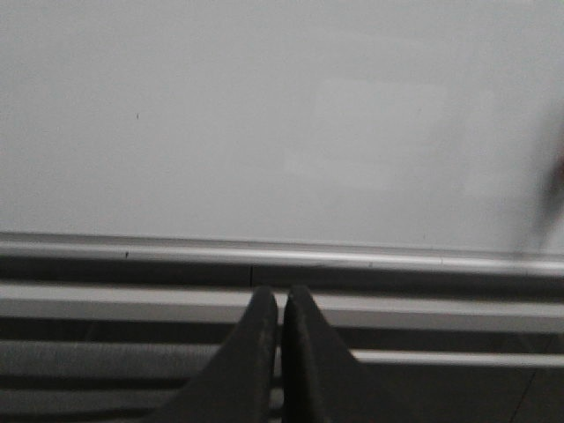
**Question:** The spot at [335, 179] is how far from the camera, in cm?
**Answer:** It's about 27.3 centimeters away.

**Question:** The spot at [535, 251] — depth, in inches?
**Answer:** The camera is 11.7 inches from the spot at [535, 251].

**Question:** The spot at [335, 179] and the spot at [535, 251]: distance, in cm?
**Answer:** Around 14.8 centimeters.

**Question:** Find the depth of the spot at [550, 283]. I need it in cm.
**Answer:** The spot at [550, 283] sits about 30.9 centimeters away.

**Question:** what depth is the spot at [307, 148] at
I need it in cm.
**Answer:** Roughly 26.4 centimeters from the viewpoint.

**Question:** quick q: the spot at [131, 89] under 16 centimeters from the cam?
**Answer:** No.

